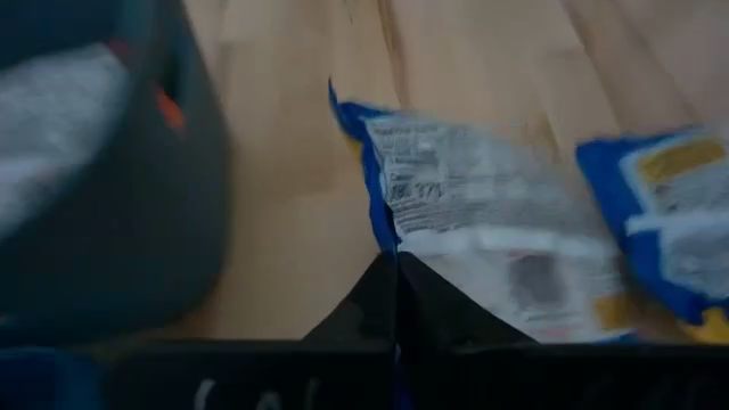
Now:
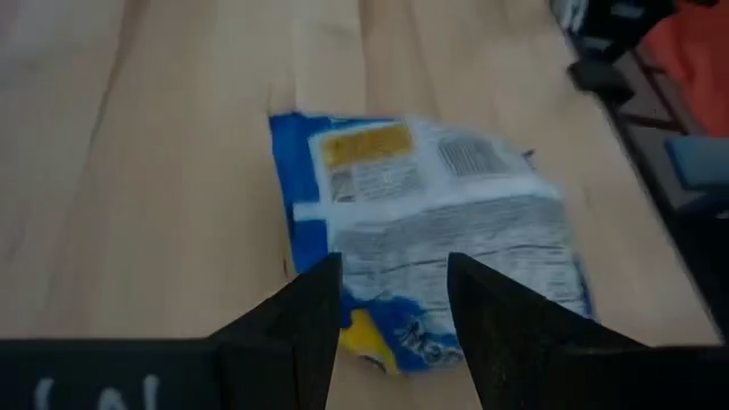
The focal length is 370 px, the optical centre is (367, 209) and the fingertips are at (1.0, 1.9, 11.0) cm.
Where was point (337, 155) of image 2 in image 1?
[653, 171]
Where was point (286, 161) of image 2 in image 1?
[601, 183]
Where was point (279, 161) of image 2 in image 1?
[594, 185]
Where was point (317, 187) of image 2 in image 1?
[637, 202]
